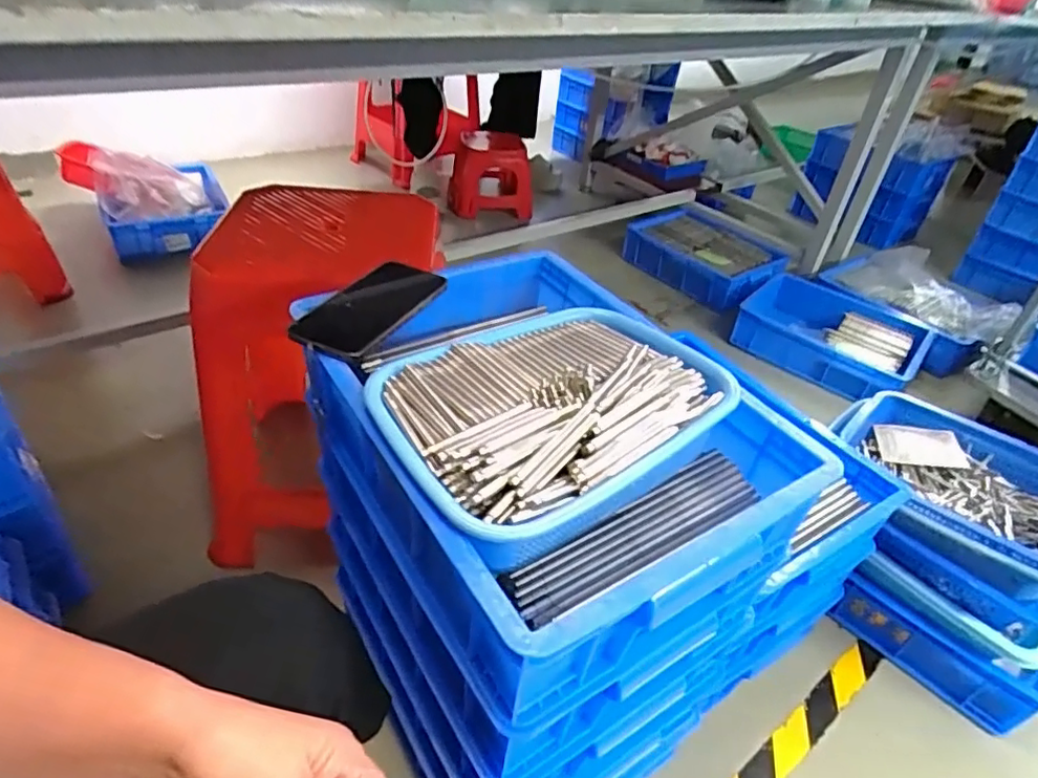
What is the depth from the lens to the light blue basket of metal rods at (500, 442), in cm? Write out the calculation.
Edges: (426, 497), (664, 333)
Actual size parallel to the image plane ≈ 24.2 cm
Size in pixels = √((664 − 426)² + (497 − 333)²) = 289 px
Focal length ≈ 610 px
Depth = focal length × actual size / size in pixels = 610 × 24.2 / 289 = 51.1 cm
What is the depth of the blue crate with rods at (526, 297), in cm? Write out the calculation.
Edges: (306, 353), (768, 667)
Actual size parallel to the image plane ≈ 49.6 cm
Size in pixels = √((768 − 306)² + (667 − 353)²) = 559 px
Depth = focal length × actual size / size in pixels = 610 × 49.6 / 559 = 54.1 cm
